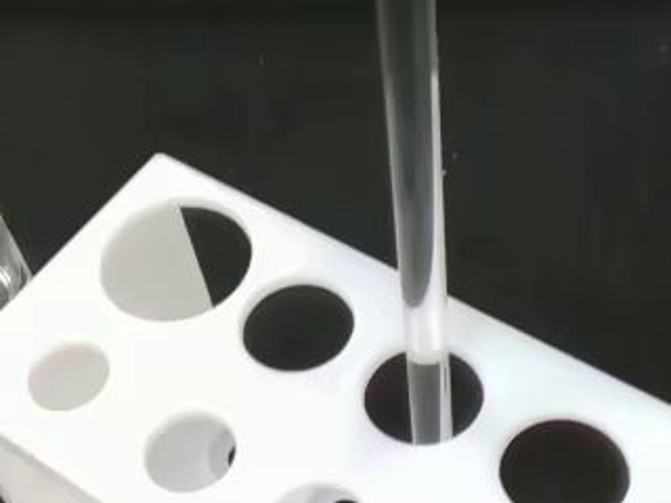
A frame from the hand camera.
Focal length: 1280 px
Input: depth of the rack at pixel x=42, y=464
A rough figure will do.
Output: 231 millimetres
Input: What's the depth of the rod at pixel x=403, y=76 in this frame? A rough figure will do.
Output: 179 millimetres
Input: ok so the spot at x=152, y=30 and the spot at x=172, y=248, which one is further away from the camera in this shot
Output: the spot at x=152, y=30
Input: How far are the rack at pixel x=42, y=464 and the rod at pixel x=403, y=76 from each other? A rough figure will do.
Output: 103 millimetres
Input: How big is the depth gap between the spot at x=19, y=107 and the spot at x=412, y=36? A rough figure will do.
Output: 242 millimetres
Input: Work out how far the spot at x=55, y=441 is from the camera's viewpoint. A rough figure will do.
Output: 233 millimetres
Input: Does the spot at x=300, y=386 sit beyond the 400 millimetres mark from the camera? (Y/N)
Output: N
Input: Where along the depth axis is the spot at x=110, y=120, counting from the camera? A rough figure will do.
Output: 409 millimetres
